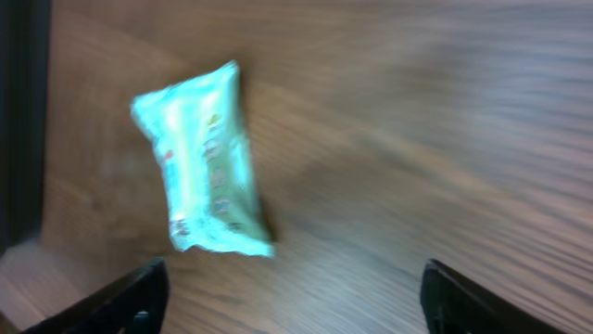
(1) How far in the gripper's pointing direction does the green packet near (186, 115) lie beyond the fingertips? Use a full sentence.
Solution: The forward distance from the fingertips along the tool axis to the green packet is 4.5 in.
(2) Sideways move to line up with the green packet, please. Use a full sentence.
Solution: To be in line with the green packet, the fingertips should slide 2.7 in left.
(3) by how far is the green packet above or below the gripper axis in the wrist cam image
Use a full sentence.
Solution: In the gripper frame, the vertical correction needed to align with the green packet is 0.8 in up.
